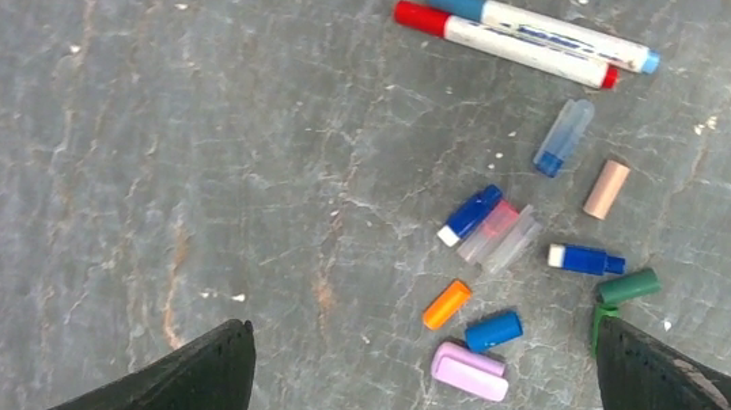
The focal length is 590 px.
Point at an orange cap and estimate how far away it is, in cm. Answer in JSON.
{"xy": [451, 300], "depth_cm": 33.8}
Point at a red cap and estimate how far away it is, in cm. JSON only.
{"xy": [419, 16], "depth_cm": 31.2}
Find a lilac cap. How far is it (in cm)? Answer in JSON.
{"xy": [462, 369], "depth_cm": 33.4}
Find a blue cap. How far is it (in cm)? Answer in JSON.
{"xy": [455, 2], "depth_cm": 30.7}
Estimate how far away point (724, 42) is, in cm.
29.4
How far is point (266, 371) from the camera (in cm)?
37.7
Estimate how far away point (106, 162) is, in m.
0.372
